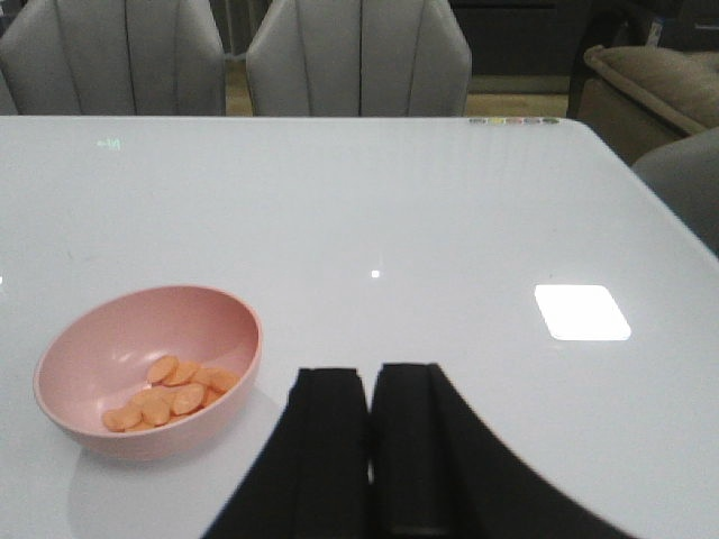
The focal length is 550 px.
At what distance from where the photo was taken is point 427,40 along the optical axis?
1156 mm

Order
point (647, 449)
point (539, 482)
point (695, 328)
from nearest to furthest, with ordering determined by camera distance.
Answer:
point (539, 482)
point (647, 449)
point (695, 328)

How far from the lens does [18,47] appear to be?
1159 mm

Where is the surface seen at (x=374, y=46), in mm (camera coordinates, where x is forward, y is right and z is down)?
(1208, 41, -457)

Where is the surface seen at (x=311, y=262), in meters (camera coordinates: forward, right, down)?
(0.537, -0.043, 0.005)

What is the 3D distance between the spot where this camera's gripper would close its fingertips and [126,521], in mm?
271

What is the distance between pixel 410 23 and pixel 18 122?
2.502ft

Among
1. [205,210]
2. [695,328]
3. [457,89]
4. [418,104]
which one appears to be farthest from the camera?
[418,104]

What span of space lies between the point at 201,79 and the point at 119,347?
93.2cm

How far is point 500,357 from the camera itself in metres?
0.43

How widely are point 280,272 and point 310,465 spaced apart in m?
0.45

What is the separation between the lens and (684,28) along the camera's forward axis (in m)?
1.46

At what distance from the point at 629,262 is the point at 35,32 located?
1.23 m

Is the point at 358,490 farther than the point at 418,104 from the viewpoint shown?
No

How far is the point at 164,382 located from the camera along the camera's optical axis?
0.39 metres

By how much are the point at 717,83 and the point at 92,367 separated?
1.33 m

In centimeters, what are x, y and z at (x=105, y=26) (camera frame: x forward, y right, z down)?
(123.3, -55.4, -50.9)

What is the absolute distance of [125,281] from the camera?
0.51 m

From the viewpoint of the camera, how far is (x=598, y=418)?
386mm

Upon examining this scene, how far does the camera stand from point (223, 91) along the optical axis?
3.927ft

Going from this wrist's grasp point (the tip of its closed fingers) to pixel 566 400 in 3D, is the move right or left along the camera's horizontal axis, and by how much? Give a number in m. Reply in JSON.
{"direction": "right", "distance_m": 0.148}

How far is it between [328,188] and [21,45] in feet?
2.95

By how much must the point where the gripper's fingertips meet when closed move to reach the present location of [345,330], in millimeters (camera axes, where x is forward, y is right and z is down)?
(337, -12, 29)

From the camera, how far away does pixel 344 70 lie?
123.0 centimetres

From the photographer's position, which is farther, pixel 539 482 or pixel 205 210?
pixel 205 210

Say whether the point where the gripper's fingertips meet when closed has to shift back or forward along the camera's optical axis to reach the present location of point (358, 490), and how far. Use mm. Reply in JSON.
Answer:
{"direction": "back", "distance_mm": 40}

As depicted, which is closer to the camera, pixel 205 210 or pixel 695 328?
pixel 695 328
